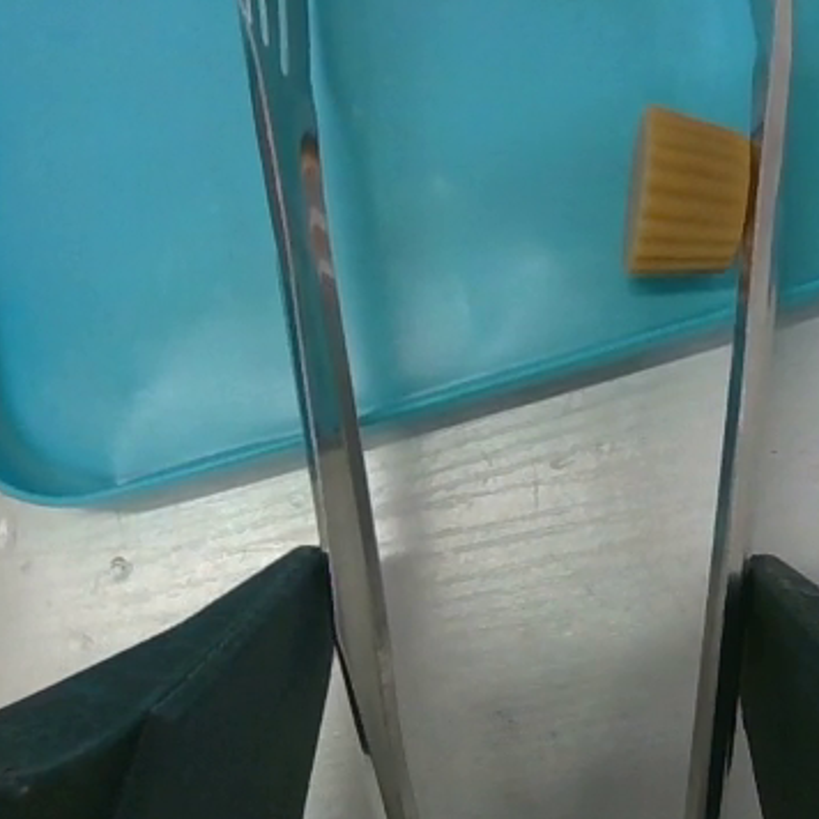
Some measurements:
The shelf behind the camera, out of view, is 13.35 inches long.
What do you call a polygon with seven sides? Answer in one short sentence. A polygon with seven sides is called a heptagon.
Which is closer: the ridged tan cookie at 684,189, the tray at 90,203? ridged tan cookie
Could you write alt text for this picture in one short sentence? Two long metal gripper fingers reach over a blue tray holding a small ridged, yellowish-brown object.
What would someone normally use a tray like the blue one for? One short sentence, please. A tray is normally used for holding or carrying things, such as food or small items.
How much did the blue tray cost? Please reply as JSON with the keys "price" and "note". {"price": null, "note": "The photo doesn't show what the tray cost."}
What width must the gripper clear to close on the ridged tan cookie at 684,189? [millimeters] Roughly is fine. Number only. 19
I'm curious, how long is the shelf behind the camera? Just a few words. 13.35 inches long
